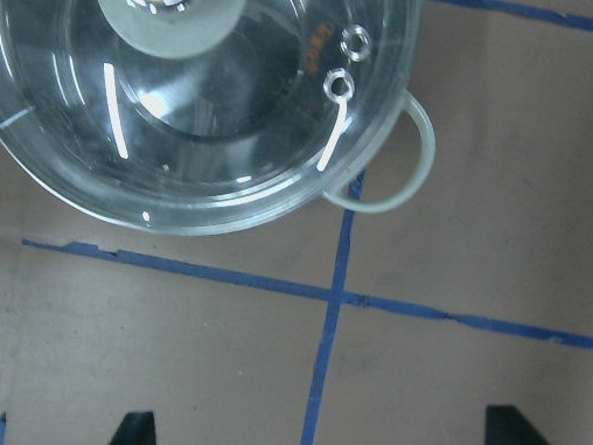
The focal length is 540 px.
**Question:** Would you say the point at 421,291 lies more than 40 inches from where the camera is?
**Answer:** no

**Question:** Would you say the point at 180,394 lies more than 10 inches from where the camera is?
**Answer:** yes

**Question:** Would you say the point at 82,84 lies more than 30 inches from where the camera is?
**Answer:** no

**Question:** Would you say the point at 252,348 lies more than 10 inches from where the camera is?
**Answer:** yes

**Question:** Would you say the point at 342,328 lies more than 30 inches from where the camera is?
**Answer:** no

